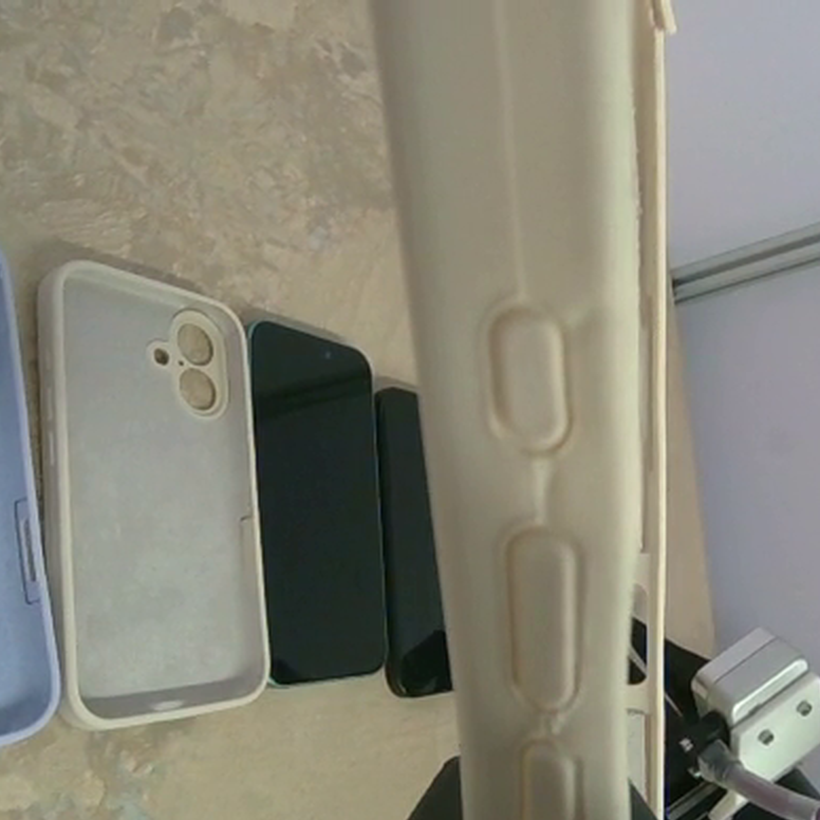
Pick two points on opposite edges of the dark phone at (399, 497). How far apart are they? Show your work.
True size ≈ 14.3 cm
Edge pixels: (387, 389), (421, 694)
Size in pixels = sqrt((421 - 387)^2 + (694 - 389)^2) = 307 px
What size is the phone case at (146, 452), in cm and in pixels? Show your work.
True size ≈ 15.1 cm
Edge pixels: (134, 275), (166, 718)
Size in pixels = sqrt((166 - 134)^2 + (718 - 275)^2) = 444 px
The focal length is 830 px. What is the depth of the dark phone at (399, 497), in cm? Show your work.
Distance from the camera = focal length * true size / size in pixels = 830 * 14.3 / 307 = 38.7 cm
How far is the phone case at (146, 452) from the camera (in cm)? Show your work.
Distance from the camera = focal length * true size / size in pixels = 830 * 15.1 / 444 = 28.2 cm
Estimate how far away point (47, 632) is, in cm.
23.6
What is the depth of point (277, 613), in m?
0.316
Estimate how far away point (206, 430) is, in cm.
30.5
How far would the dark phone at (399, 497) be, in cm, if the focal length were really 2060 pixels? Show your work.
Distance from the camera = focal length * true size / size in pixels = 2060 * 14.3 / 307 = 96.0 cm
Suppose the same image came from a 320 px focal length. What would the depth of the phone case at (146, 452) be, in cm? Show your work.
Distance from the camera = focal length * true size / size in pixels = 320 * 15.1 / 444 = 10.9 cm
